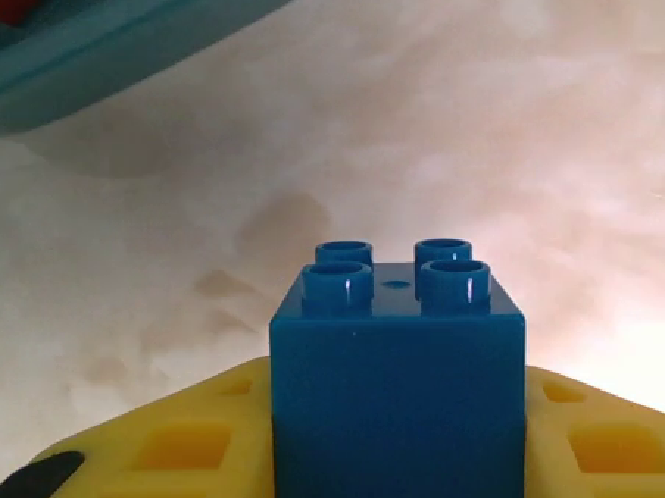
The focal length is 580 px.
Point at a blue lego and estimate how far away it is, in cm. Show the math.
Position in the image: (400, 415)
Endpoints: (272, 385), (524, 385)
Apparent span = 524 - 272 = 252 px
Real span: about 3.0 cm
Depth = focal length * real span / apparent span = 580 * 3.0 / 252 = 6.9 cm
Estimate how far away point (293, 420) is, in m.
0.07
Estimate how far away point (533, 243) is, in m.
0.15
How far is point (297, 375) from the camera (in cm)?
7.0
